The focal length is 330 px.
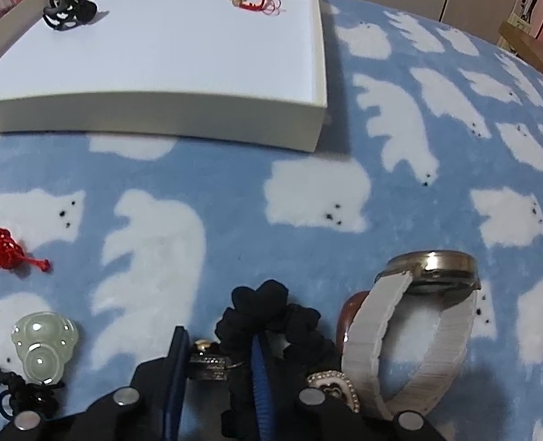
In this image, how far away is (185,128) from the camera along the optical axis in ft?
0.572

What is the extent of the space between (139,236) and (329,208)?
9.6 cm

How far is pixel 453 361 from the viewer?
0.389 ft

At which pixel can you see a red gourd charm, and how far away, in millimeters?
(2, 256), 122 millimeters

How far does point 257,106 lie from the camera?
0.158m

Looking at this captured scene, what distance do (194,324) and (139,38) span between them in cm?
24.4

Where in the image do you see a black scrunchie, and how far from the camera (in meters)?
[270, 315], 0.114 meters

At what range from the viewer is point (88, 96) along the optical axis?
0.500 feet

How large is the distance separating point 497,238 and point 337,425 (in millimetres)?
170

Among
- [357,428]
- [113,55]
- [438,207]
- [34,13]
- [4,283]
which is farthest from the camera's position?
[34,13]

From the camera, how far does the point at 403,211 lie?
0.566 ft

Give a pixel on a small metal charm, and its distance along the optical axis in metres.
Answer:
(211, 363), 0.108 metres

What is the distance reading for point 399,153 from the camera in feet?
0.638

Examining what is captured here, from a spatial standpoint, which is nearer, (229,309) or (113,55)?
(229,309)

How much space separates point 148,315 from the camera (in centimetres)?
13.1

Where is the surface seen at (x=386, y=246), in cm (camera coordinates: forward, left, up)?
(16.0, -5.9, -1.2)

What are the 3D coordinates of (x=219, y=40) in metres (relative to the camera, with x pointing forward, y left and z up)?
(0.239, 0.037, 0.148)

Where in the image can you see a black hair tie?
(69,7)

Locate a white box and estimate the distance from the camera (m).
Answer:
(131, 117), 0.168 m

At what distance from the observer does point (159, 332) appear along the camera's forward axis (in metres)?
0.128

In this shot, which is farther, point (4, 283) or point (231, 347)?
point (4, 283)

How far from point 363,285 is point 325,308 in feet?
0.073
